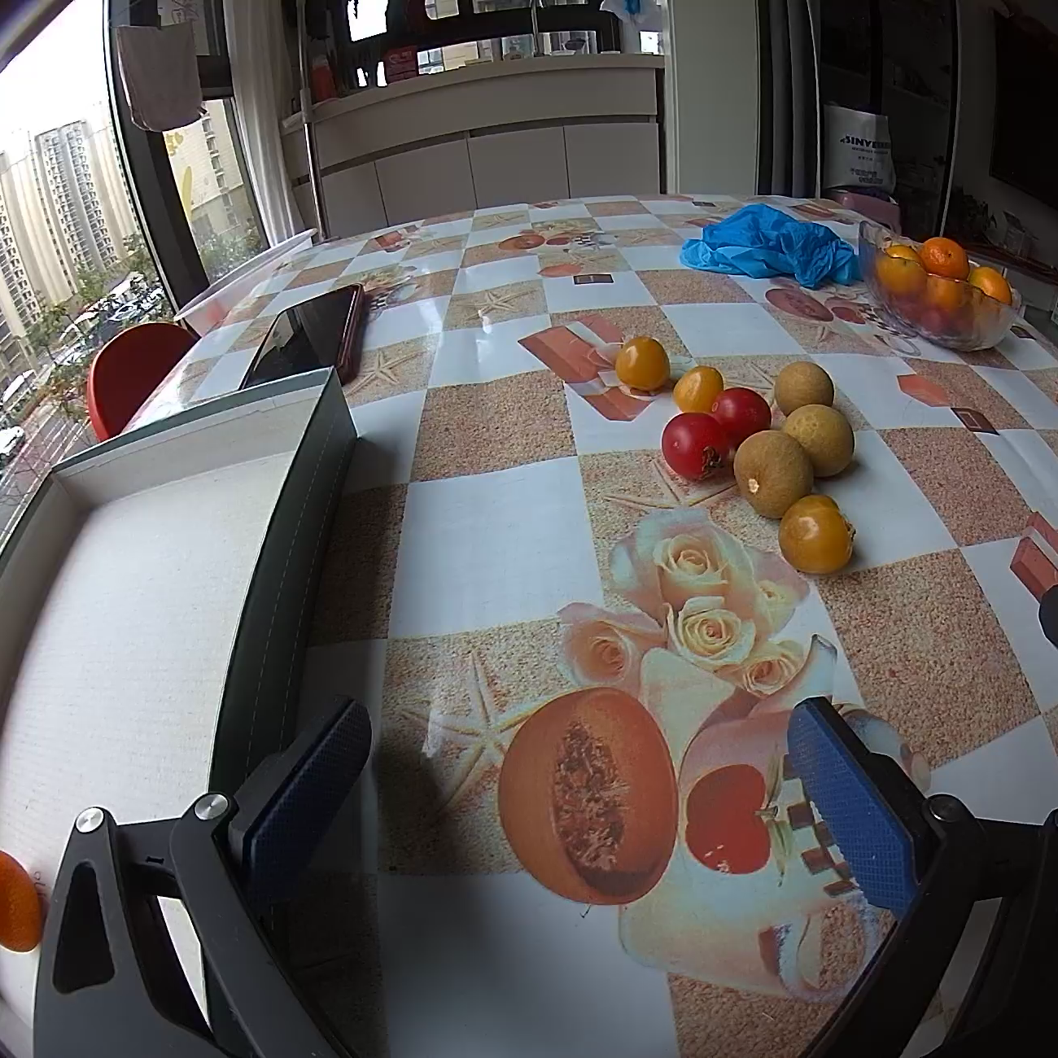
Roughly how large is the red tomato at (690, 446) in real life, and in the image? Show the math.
Actual size ~ 2.2 cm
Edge pixels: (665, 459), (724, 430)
Size in pixels = sqrt((724 - 665)**2 + (459 - 430)**2) = 66 px
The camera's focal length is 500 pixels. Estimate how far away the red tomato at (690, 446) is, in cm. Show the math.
Distance = focal length * actual size / size in pixels = 500 * 2.2 / 66 = 16.7 cm
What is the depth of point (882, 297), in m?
0.246
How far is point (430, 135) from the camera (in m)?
1.038
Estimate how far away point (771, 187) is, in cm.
115.2
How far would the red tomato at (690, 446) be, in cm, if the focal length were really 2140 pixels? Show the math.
Distance = focal length * actual size / size in pixels = 2140 * 2.2 / 66 = 71.3 cm
